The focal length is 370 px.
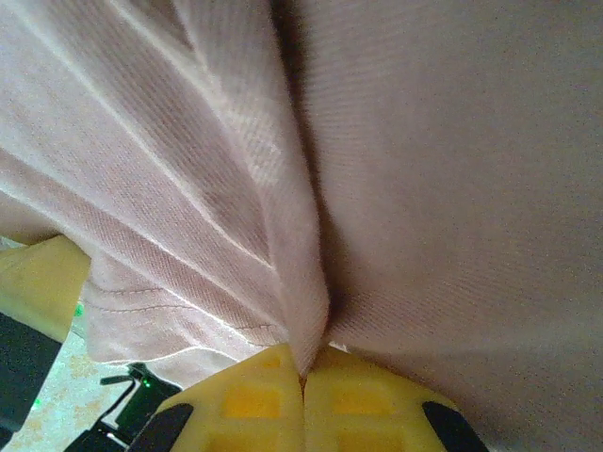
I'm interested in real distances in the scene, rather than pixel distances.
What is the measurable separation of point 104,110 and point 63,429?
793 millimetres

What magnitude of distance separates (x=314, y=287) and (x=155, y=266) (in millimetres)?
53

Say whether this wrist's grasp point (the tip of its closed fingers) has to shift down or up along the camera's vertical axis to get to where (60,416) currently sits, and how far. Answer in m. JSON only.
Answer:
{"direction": "down", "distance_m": 0.306}

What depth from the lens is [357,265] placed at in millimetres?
68

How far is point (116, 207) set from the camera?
0.090 m

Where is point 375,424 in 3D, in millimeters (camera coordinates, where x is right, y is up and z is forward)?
(11, -32, 59)

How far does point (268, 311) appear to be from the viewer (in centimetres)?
8.8

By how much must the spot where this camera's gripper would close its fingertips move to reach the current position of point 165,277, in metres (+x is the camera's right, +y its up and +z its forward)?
(-0.039, 0.020, 0.009)

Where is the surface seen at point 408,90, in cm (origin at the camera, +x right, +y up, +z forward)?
(1.1, 1.5, 4.0)

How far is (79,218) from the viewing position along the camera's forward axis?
105 mm

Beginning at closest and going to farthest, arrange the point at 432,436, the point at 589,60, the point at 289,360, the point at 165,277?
1. the point at 589,60
2. the point at 432,436
3. the point at 289,360
4. the point at 165,277

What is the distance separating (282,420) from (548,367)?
47 millimetres

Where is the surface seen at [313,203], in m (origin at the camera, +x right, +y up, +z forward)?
(0.001, 0.003, 0.061)

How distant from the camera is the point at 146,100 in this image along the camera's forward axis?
0.061m

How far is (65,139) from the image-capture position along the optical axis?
8.5 centimetres

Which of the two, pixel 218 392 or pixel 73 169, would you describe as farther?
pixel 73 169

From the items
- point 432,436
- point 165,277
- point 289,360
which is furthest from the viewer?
point 165,277

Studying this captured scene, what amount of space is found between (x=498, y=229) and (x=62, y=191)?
0.360 feet

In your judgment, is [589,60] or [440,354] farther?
[440,354]

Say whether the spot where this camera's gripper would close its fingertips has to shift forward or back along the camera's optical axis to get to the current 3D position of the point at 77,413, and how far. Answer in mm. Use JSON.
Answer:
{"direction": "forward", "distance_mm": 569}

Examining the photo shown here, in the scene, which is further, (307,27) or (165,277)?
(165,277)

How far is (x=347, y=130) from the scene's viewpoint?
4.8 centimetres

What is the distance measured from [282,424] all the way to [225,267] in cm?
3.8

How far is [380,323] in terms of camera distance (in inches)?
2.90

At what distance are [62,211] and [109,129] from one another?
4.5 cm

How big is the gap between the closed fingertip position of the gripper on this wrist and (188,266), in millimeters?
39

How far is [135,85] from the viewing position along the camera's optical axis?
6.0 centimetres
